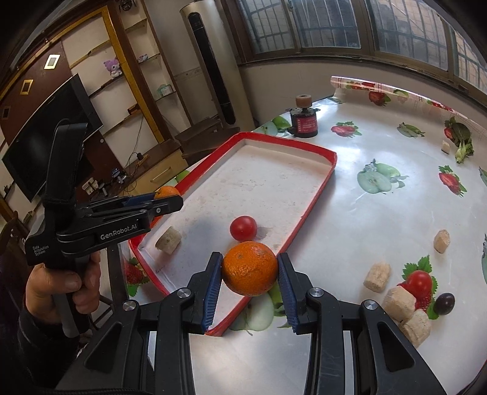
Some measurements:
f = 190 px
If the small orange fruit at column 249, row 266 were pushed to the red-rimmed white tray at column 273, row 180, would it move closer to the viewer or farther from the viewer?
farther
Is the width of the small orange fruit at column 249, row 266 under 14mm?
no
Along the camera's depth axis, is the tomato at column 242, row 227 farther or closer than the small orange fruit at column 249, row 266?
farther
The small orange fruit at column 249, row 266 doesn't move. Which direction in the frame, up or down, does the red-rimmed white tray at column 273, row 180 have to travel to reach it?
down
